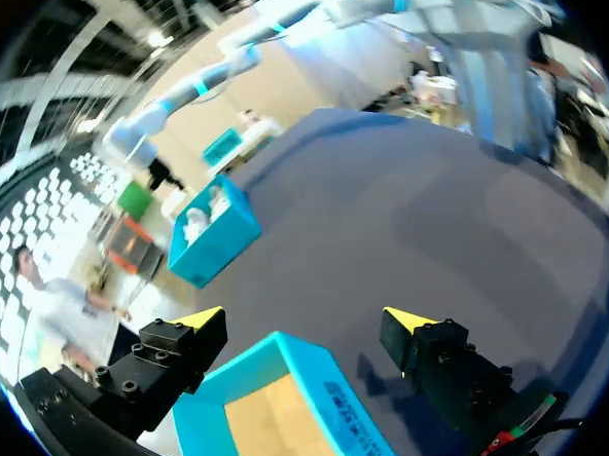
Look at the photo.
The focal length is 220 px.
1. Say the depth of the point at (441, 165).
approximately 44.4 cm
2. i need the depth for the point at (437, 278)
approximately 31.5 cm
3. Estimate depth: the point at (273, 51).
approximately 168.7 cm
